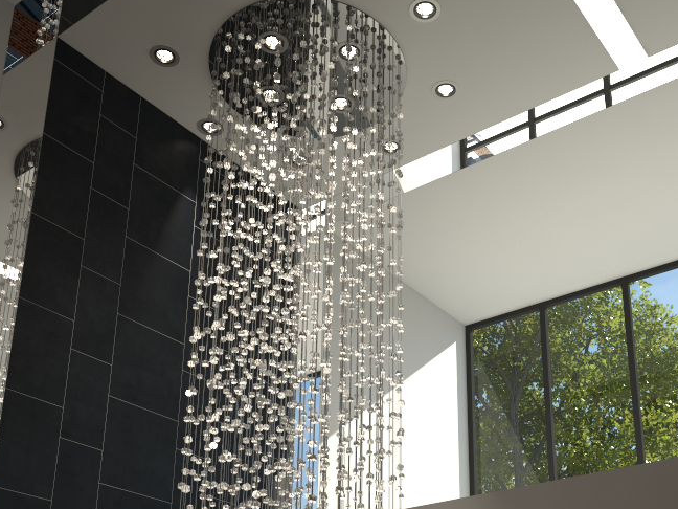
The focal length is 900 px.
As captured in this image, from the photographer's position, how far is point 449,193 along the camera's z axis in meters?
7.55

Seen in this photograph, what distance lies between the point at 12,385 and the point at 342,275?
192cm

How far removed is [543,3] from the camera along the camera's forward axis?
587 centimetres

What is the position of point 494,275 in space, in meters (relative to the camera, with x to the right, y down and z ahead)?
(1.47, 0.20, 8.64)

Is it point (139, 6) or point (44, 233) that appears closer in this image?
point (44, 233)

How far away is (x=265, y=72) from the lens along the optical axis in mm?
6473

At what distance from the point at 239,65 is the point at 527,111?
210cm

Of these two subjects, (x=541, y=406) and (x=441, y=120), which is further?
(x=541, y=406)

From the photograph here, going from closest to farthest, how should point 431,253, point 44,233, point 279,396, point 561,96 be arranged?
point 279,396
point 44,233
point 561,96
point 431,253

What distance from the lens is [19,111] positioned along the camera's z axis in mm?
5831

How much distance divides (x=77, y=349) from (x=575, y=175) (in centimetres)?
402

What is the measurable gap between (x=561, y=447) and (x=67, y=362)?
4.75m

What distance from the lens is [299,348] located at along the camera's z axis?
7.21 meters

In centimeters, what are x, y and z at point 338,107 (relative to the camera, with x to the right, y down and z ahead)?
(1, -100, 674)

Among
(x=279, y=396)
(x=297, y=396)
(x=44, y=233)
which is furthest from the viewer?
(x=297, y=396)

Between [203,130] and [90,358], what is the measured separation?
2.15 meters

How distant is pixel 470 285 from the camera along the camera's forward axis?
8.81m

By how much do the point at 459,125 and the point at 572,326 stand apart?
9.25ft

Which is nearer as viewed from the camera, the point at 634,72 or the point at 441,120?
the point at 634,72

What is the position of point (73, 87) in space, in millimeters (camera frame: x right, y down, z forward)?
(-1671, -1012, 6253)

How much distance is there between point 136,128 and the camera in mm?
6582

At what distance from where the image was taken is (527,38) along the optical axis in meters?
6.11

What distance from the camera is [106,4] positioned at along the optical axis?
605 cm
